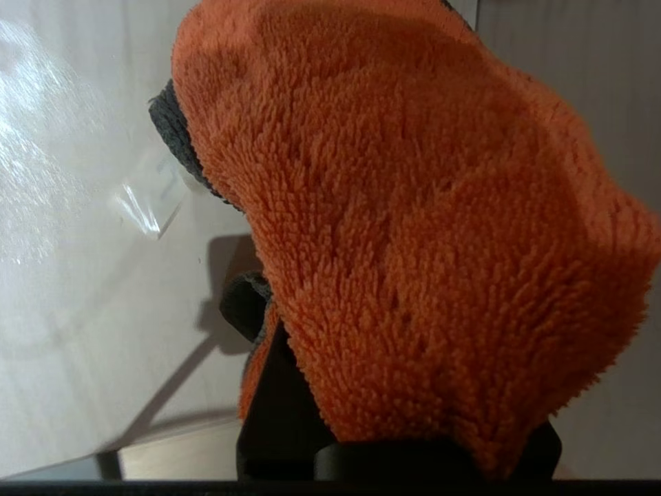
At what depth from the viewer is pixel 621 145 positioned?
136mm

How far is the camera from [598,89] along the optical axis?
140 millimetres

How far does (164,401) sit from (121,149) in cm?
11.2

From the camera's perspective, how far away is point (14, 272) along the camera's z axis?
0.166m

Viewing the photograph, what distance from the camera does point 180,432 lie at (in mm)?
207

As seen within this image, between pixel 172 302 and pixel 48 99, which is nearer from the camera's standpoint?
pixel 48 99

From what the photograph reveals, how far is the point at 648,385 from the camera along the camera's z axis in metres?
0.141

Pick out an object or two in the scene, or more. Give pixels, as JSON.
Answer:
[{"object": "cloth", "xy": [418, 227]}]

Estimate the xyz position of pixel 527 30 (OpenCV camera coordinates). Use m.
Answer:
(0.073, -0.081, 0.162)

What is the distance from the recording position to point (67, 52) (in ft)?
0.502

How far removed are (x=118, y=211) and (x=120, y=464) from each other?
0.116 m

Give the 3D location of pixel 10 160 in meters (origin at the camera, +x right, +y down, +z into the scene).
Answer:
(-0.112, -0.031, 0.156)

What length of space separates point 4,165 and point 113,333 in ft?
0.244

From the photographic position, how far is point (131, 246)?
178 mm

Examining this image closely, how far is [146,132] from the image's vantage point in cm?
16.9

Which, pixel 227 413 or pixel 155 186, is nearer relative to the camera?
pixel 155 186

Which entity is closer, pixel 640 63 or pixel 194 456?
pixel 640 63

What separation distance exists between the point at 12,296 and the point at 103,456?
0.269 feet
